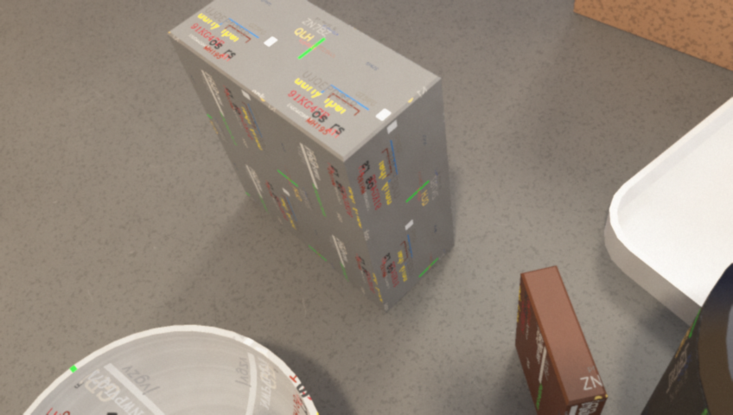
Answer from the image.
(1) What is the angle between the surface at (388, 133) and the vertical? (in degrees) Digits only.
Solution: 0
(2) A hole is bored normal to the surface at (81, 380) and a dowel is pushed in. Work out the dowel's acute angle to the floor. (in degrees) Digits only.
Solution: 6
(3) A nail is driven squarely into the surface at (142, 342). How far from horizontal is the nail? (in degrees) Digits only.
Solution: 6
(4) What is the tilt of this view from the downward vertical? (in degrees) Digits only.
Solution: 36
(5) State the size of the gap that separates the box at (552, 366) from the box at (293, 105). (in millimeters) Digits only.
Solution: 45
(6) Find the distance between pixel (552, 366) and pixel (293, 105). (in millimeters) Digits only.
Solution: 105
